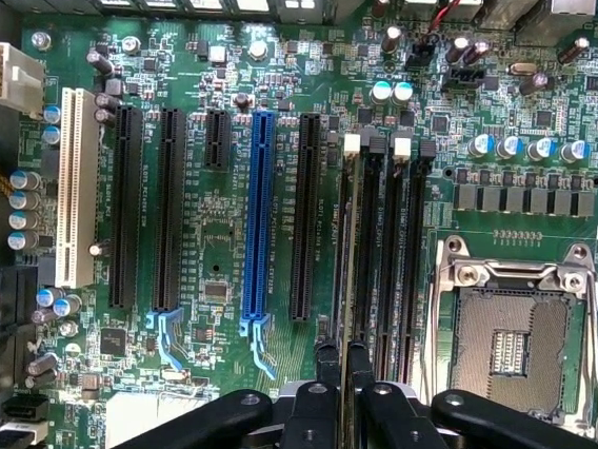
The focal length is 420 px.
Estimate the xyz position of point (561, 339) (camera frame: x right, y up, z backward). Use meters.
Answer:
(0.117, -0.051, -0.179)

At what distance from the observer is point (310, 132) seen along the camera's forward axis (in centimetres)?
18.1

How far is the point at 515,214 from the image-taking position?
0.182 m

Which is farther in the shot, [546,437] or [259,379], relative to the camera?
[259,379]

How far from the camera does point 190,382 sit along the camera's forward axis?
19.1 centimetres

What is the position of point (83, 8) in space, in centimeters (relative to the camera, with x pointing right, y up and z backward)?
(-9.6, 9.6, -18.8)

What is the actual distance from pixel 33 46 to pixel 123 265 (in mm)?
109

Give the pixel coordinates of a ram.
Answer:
(350,289)

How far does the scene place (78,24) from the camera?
193 millimetres

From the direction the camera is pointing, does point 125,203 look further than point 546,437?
Yes

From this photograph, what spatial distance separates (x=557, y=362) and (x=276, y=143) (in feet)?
0.523

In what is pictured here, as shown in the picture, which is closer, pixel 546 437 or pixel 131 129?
pixel 546 437

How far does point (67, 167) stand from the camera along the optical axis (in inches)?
7.01

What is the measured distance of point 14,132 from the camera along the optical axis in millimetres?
194

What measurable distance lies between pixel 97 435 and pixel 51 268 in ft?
0.270

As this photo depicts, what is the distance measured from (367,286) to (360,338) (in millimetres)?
24

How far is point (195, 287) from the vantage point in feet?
0.625

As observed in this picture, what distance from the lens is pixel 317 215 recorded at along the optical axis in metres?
0.186
